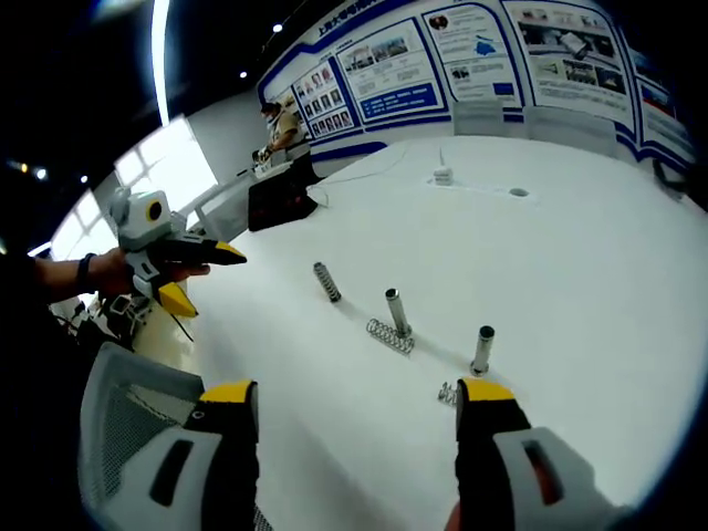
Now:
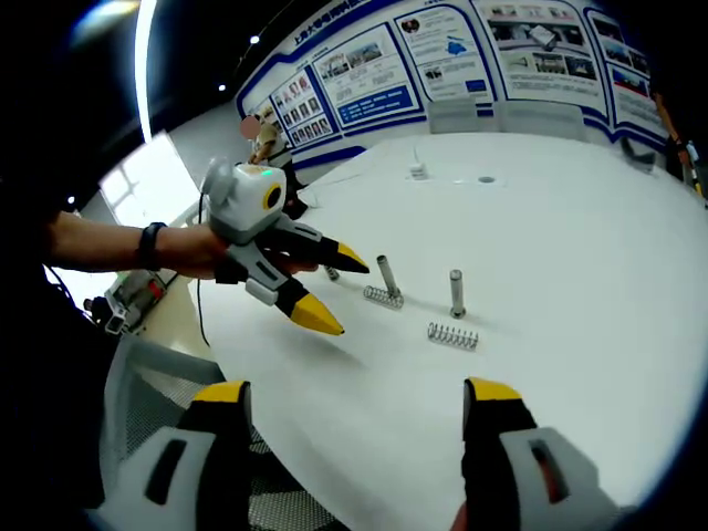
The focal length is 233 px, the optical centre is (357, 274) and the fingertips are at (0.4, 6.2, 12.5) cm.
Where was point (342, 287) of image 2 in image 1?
[342, 312]
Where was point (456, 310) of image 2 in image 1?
[477, 366]
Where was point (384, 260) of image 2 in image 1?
[394, 295]
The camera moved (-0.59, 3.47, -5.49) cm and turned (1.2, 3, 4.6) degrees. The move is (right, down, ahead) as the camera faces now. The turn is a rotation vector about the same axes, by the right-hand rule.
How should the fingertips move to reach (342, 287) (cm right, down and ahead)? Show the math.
Same point in image 1: (342, 312)
Lens distortion: small
Without the rotation = (342, 312) rotated by (-1.2, -3, -4.6) degrees = (333, 319)
Shift in y = 319 - 287 = 32 px
Pixels from centre = 319 - 274 = 45 px
Depth = (focal length * move down - pixels from centre * move ahead) / shift = (233 * 3.47 - 45 * (-5.49)) / 32 = (808.51 - (-247.05)) / 32 = 1055.56 / 32 = 33.0 cm
Right of the camera = (x - centre x) * depth / focal length = (342 - 357) * 33.0 / 233 = -2.1 cm
Down from the camera = (y - centre y) * depth / focal length = (287 - 274) * 33.0 / 233 = 1.8 cm
Offset = (right, down, depth) - fingertips = (-2.1, 1.8, 33.0) - (0.4, 6.2, 12.5) = (-2.5, -4.4, 20.5) cm
Is that point where the fingertips would close? no
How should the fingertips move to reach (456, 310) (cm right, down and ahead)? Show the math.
Same point in image 1: (477, 366)
Lens distortion: too large to triangulate
Depth ≈ 22.3 cm
Right of the camera ≈ 10.1 cm
Down from the camera ≈ 3.7 cm
Offset = (right, down, depth) - fingertips = (10.1, 3.7, 22.3) - (0.4, 6.2, 12.5) = (9.7, -2.5, 9.8) cm
Is that point where the fingertips would close? no
